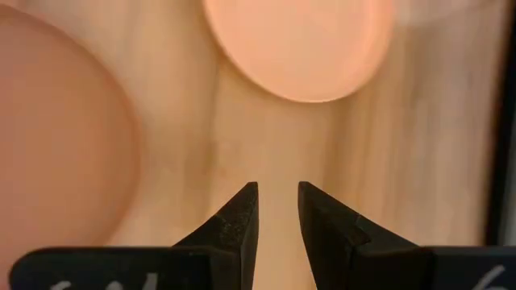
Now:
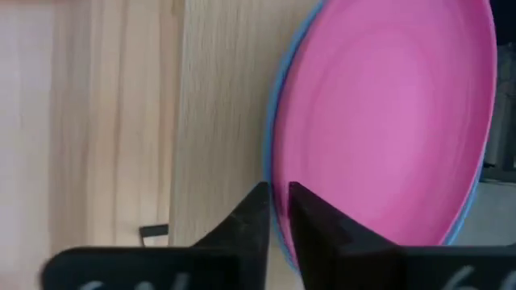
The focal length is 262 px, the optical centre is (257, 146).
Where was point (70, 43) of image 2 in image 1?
[338, 132]
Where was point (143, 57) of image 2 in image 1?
[382, 139]
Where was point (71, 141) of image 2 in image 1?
hidden
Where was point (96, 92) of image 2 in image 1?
[350, 171]
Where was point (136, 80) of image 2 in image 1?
[376, 160]
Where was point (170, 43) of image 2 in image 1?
[400, 125]
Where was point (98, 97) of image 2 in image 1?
[351, 175]
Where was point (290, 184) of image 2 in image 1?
on the gripper
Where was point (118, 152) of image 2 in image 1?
hidden
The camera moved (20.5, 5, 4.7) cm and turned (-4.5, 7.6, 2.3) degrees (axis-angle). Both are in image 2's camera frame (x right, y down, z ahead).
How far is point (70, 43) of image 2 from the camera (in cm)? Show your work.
Same point in image 1: (338, 132)
Lens distortion: small
With the camera's turn undone = (338, 132) rotated by (4.5, -7.6, -2.3) degrees = (301, 109)
Parallax in x = 301 - 70 = 231 px
Pixels from centre = 301 - 257 = 44 px
Depth = (focal length * move right - pixels from centre * move ahead) / parallax = (262 * 20.5 - 44 * 4.7) / 231 = (5371 - 206.8) / 231 = 5164.2 / 231 = 22.4 cm
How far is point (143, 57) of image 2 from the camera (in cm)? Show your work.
Same point in image 1: (382, 139)
Lens distortion: small
With the camera's turn undone = (382, 139) rotated by (4.5, -7.6, -2.3) degrees = (341, 115)
Parallax in x = 341 - 143 = 198 px
Pixels from centre = 341 - 257 = 84 px
Depth = (focal length * move right - pixels from centre * move ahead) / parallax = (262 * 20.5 - 84 * 4.7) / 198 = (5371 - 394.8) / 198 = 4976.2 / 198 = 25.1 cm
